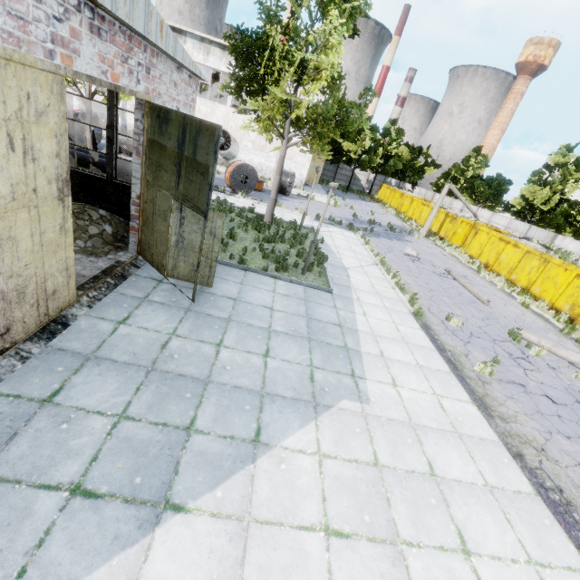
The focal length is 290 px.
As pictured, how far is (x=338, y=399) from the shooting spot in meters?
5.68

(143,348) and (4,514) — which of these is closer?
(4,514)

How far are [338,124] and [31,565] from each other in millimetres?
15074

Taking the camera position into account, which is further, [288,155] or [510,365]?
[288,155]

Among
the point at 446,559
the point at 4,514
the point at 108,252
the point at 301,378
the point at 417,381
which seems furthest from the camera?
the point at 108,252

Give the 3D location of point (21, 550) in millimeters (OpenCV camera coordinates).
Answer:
(-2557, 2479, 2760)

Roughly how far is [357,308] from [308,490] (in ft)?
20.5

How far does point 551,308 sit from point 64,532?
21524 mm

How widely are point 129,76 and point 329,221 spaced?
16.3 meters

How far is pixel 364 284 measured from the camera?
11695 mm

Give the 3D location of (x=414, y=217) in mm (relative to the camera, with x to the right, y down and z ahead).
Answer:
(14784, -8655, 34406)

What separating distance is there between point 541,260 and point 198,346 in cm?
2076

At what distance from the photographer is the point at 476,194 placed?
39625mm

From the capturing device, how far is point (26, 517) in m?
2.97

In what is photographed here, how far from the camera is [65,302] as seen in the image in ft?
18.1

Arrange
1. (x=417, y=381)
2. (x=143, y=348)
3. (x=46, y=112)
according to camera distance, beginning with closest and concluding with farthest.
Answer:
(x=46, y=112), (x=143, y=348), (x=417, y=381)

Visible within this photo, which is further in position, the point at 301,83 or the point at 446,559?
the point at 301,83

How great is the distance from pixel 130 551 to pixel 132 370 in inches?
101

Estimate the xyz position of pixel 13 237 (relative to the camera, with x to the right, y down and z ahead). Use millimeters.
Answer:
(-3830, -721, 4012)

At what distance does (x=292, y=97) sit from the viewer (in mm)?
11422

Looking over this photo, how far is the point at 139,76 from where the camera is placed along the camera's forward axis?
237 inches

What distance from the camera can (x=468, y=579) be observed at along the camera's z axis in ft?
11.8

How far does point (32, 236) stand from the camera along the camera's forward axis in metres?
4.33
